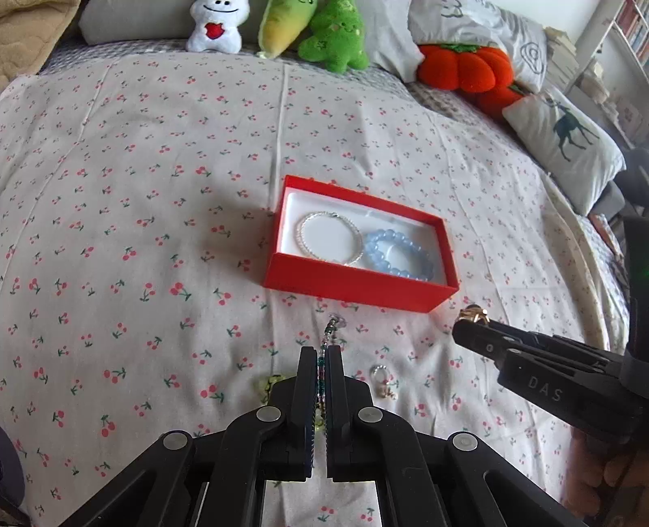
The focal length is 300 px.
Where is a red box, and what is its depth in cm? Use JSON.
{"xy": [291, 273], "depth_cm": 24.7}
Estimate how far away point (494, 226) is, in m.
0.443
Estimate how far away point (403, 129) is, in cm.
45.8
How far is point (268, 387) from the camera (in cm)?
21.7
